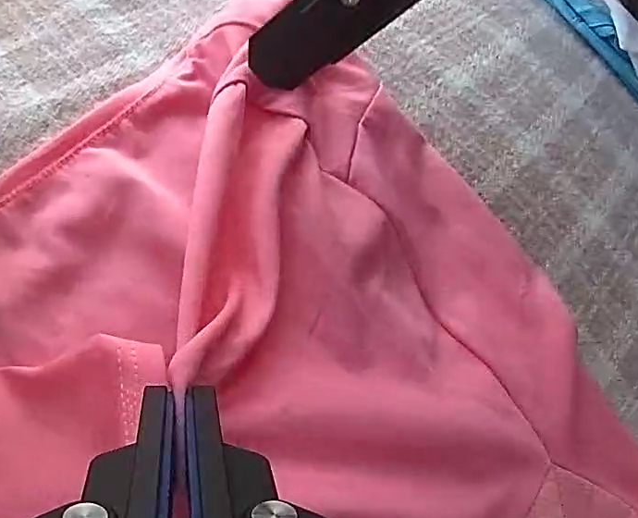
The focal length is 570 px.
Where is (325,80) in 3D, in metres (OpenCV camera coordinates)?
(0.003, -0.056, 0.175)

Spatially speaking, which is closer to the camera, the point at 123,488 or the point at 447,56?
the point at 123,488

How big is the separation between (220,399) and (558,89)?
7.22 inches

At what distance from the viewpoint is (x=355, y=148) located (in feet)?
0.548

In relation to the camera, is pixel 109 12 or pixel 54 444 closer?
pixel 54 444

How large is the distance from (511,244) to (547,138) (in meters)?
0.061

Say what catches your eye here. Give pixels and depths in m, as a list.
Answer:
- pink T-shirt (24,312): 0.124 m

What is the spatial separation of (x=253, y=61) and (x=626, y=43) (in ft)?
0.607

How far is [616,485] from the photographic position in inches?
5.70

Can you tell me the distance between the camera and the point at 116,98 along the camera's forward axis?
152 mm

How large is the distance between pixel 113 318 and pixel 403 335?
0.241ft

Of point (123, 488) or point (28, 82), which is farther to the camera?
point (28, 82)

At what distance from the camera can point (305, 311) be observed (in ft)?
0.457

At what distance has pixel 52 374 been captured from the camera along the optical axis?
0.118m

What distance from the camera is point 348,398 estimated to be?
0.132 metres

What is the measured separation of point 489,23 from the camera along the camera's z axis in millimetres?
220

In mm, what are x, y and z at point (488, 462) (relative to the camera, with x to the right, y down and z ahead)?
(46, 51, 136)

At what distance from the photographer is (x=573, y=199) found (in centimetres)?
19.4
